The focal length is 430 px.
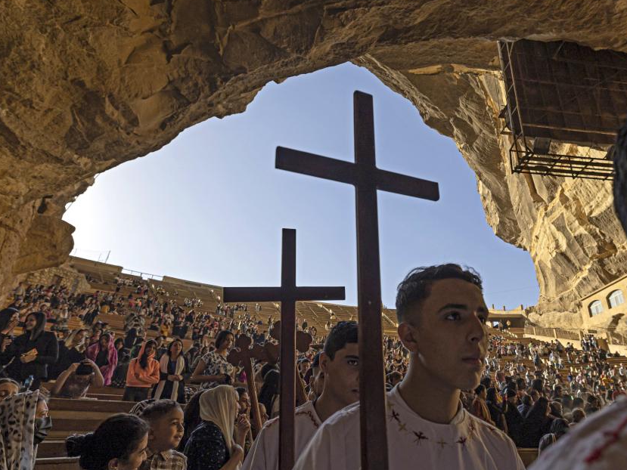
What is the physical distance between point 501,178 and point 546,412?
1002 inches

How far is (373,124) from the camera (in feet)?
6.34

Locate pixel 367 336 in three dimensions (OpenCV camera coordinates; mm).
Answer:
(183, 339, 1422)

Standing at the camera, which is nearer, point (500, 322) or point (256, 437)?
point (256, 437)

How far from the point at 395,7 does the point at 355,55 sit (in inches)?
46.2

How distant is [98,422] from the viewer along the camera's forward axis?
5721 mm

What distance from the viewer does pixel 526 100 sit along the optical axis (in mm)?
11098

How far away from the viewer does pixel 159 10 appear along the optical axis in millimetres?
6143

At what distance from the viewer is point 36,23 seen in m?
5.67

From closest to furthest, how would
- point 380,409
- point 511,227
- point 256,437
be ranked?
point 380,409 → point 256,437 → point 511,227

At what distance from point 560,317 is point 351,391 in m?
31.3

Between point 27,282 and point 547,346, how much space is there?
89.4 feet

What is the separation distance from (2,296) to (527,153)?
42.3 ft

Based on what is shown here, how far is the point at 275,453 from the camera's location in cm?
232

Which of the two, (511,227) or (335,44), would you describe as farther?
(511,227)

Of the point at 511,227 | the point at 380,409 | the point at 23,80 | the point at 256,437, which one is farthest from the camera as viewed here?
the point at 511,227

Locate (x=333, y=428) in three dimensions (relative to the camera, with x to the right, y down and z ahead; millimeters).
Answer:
(81, 720, 1590)

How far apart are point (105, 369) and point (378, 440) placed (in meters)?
8.01

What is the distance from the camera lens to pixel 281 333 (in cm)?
253

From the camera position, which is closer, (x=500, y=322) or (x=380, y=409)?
(x=380, y=409)

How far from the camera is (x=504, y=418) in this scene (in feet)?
18.9

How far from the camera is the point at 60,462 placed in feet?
14.3

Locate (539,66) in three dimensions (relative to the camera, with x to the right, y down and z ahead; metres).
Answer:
(6.34, -4.72, 11.62)
